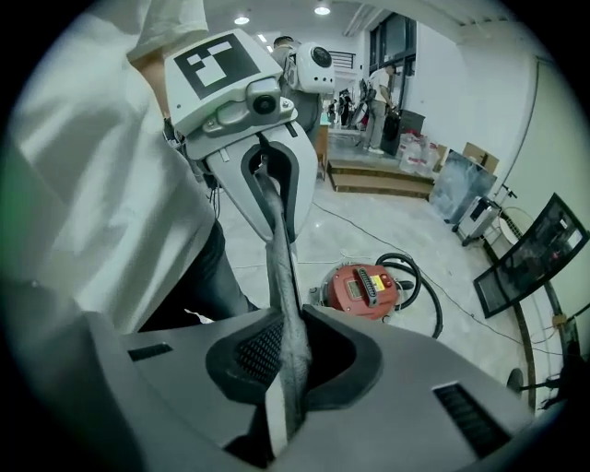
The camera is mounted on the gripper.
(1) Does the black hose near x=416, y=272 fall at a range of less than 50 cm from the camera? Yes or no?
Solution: no
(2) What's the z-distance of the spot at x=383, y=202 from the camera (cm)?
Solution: Depth: 148.7 cm.
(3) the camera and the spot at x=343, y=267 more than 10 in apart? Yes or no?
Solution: yes
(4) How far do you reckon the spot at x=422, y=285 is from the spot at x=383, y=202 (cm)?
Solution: Around 103.1 cm.
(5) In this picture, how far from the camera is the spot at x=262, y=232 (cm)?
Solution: Estimated at 12.8 cm.
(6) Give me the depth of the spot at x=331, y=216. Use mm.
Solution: Roughly 1339 mm from the viewpoint.
